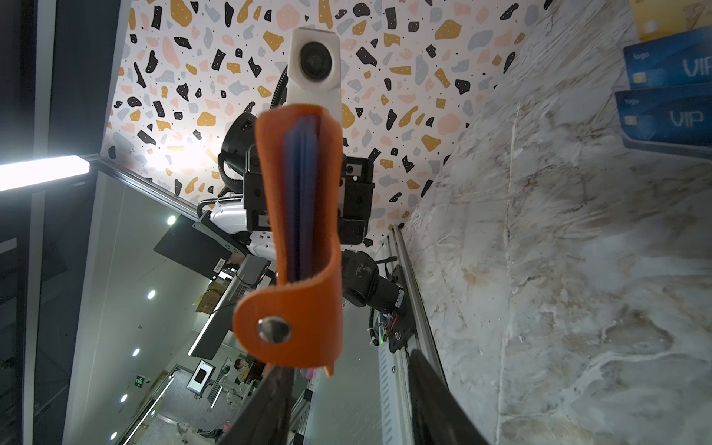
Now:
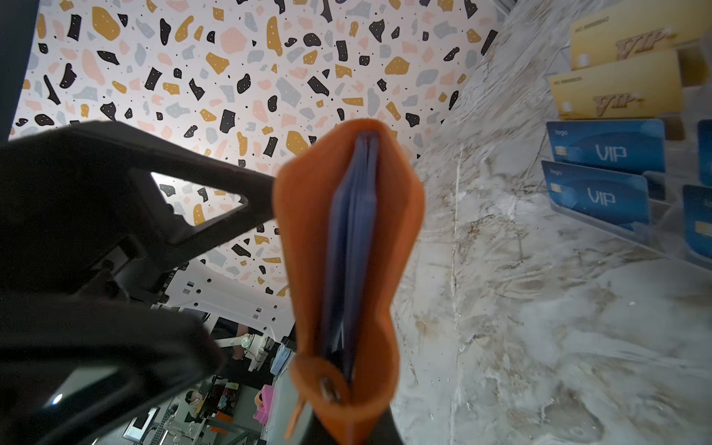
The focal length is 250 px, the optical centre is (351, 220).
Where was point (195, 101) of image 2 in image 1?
[253, 79]
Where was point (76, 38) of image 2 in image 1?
[158, 27]
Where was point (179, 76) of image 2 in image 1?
[240, 55]
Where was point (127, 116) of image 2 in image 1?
[197, 95]
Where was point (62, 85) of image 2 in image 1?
[147, 70]
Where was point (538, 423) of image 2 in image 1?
[597, 344]
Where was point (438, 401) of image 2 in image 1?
[487, 338]
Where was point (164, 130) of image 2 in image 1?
[227, 107]
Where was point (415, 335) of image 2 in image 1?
[464, 286]
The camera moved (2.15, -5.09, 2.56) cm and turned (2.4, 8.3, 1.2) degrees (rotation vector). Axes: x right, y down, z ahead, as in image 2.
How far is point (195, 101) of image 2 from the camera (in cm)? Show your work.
In image 1: (253, 79)
Lens distortion: small, but non-square pixels can throw off triangulation
Depth by eye ~ 64.7 cm
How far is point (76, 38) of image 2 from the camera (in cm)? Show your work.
In image 1: (158, 27)
Lens distortion: small, but non-square pixels can throw off triangulation
Depth by eye ~ 59.3 cm
